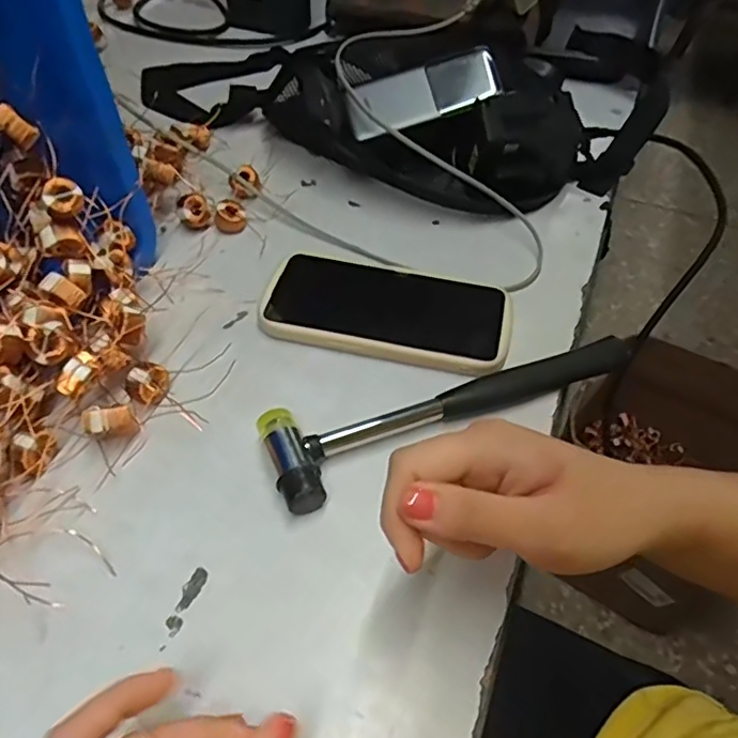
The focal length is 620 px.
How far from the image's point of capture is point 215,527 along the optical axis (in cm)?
33.2

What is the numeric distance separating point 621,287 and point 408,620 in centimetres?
136.2

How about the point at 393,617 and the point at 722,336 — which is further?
the point at 722,336

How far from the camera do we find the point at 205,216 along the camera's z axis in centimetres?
48.1

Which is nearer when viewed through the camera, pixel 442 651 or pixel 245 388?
pixel 442 651

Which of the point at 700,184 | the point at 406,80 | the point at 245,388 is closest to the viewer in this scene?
the point at 245,388

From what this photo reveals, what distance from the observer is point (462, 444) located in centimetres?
24.7

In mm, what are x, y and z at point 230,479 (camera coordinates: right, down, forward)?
(-78, 62, 349)

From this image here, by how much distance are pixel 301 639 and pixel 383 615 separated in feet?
0.134

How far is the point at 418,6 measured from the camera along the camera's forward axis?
679mm

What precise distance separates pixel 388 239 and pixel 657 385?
711mm

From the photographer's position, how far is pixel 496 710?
1.801ft

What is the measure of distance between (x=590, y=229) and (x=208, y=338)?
0.317 m

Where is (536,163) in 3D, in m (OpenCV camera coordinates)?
(0.130, -0.160, 0.480)

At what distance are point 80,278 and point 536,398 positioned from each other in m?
0.293

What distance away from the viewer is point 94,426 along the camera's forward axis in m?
0.342

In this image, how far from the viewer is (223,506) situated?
0.339m

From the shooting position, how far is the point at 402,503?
9.43 inches

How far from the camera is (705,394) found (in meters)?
0.991

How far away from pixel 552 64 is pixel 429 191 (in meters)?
0.263

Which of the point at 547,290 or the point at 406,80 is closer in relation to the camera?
the point at 547,290

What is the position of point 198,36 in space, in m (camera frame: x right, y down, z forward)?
(-0.189, -0.368, 0.685)

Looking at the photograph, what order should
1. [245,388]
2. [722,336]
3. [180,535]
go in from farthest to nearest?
[722,336]
[245,388]
[180,535]
